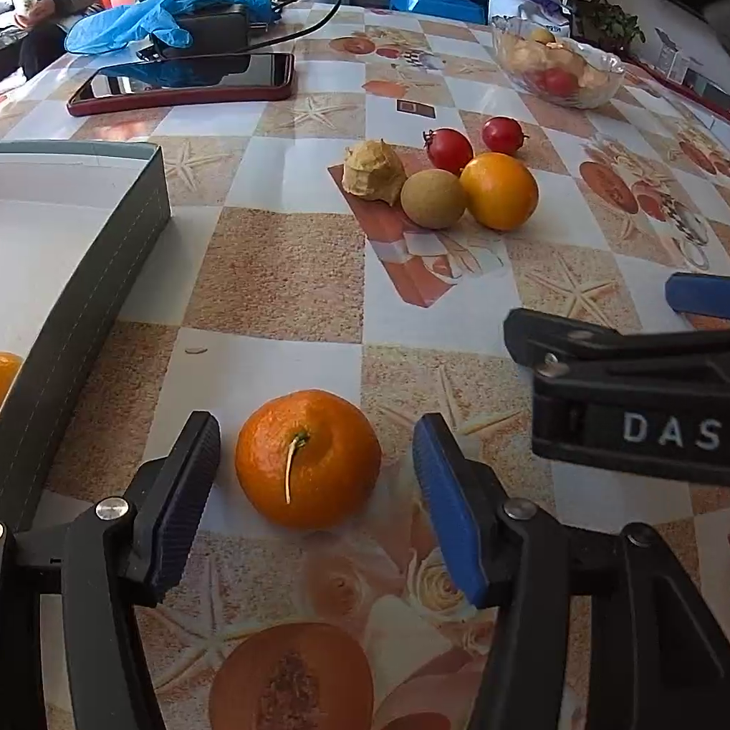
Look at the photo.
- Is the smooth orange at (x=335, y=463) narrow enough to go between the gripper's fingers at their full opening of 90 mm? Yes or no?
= Yes.
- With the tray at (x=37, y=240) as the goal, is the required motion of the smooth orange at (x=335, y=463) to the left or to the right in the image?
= left
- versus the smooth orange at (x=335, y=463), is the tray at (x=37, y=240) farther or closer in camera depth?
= farther
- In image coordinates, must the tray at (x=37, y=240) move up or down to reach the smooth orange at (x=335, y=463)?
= down
